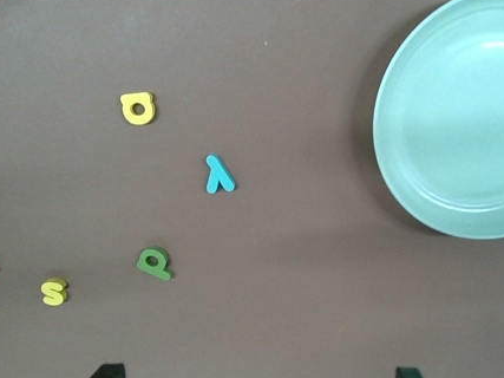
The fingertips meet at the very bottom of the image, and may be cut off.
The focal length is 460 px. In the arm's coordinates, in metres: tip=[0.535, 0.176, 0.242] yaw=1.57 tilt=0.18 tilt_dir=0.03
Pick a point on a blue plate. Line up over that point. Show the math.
Blue plate: pixel (499, 105)
Spot straight below the gripper: (277, 196)
Error right in the picture ≈ 0.184 m
Error up in the picture ≈ 0.077 m
Picture right, in the arm's axes = (cos(yaw), sin(yaw)) = (cos(1.57), sin(1.57)) = (0.001, 1.000)
Picture up, in the arm's axes = (-sin(yaw), cos(yaw)) = (-1.000, 0.001)
Move = error right × picture right + error up × picture up = 0.184 × (0.001, 1.000) + 0.077 × (-1.000, 0.001) = (-0.077, 0.184) m
Goal = tip + move = (0.535, 0.176) + (-0.077, 0.184) = (0.458, 0.360) m
Length of the move = √((-0.077)² + 0.184²) = 0.199 m
Lined up already (within 0.02 m)? 0.199 ≥ 0.02, so no
